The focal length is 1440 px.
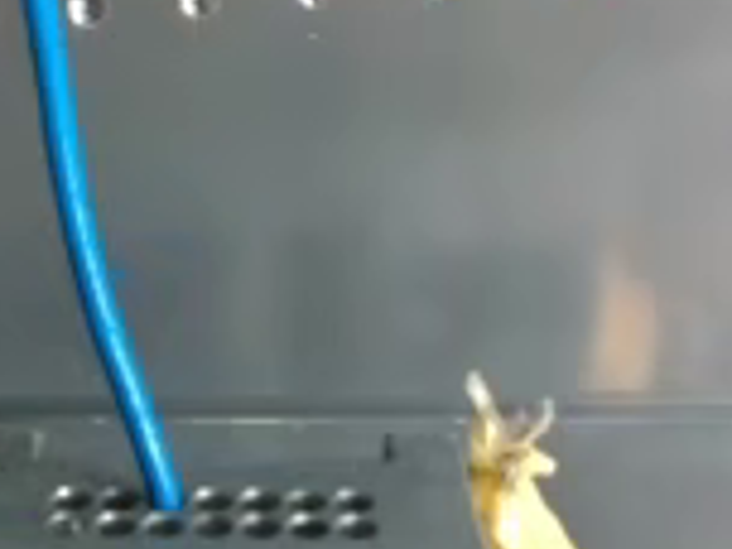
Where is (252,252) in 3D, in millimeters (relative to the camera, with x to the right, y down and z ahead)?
(-20, -4, 251)

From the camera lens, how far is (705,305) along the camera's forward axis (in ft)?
0.777

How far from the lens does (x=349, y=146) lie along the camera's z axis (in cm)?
24.5

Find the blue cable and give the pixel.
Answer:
[69,127]

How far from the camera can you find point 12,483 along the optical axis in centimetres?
12.0

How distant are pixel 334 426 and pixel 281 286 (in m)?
0.026

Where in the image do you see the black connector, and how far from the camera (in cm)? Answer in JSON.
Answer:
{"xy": [204, 546], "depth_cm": 11.2}

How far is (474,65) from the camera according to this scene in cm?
24.0

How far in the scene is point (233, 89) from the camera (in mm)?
248

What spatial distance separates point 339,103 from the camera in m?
0.245

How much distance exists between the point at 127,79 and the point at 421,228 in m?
0.057

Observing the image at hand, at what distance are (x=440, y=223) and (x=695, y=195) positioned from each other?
40 mm

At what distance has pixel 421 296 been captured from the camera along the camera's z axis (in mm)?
246

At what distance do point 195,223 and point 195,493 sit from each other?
135 millimetres

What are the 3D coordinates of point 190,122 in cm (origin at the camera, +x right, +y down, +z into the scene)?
(-3.0, -2.6, 25.0)

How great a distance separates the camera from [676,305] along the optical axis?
238 mm
